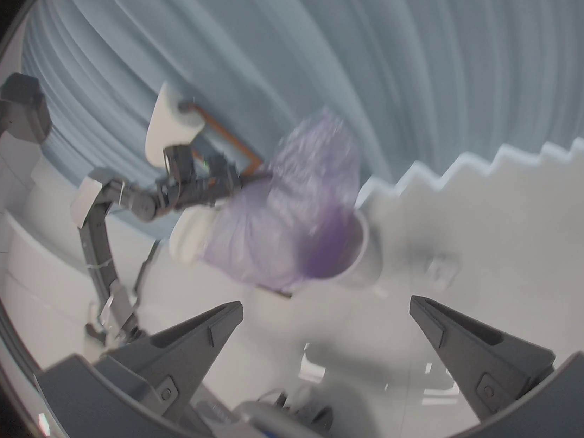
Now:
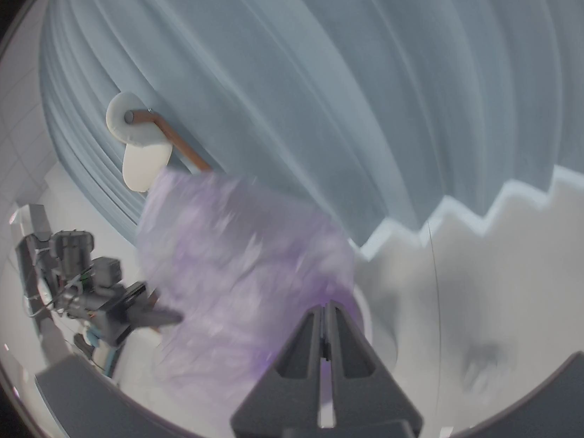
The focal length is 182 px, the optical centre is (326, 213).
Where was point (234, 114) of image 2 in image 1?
[259, 101]
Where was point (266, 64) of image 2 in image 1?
[291, 71]
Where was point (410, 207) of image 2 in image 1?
[387, 169]
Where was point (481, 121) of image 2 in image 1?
[431, 115]
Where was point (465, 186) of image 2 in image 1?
[425, 154]
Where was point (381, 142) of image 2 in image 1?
[368, 127]
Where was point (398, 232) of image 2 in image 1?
[379, 187]
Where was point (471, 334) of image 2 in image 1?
[429, 249]
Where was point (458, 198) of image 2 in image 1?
[424, 163]
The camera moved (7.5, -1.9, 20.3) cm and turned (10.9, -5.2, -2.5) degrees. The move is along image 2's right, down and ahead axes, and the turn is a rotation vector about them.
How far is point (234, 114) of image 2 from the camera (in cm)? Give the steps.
Same point in image 1: (259, 101)
Lens distortion: too large to triangulate
Estimated depth ≈ 38.5 cm
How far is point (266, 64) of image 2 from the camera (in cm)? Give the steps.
Same point in image 1: (291, 71)
Lens distortion: too large to triangulate
Estimated depth ≈ 27.8 cm
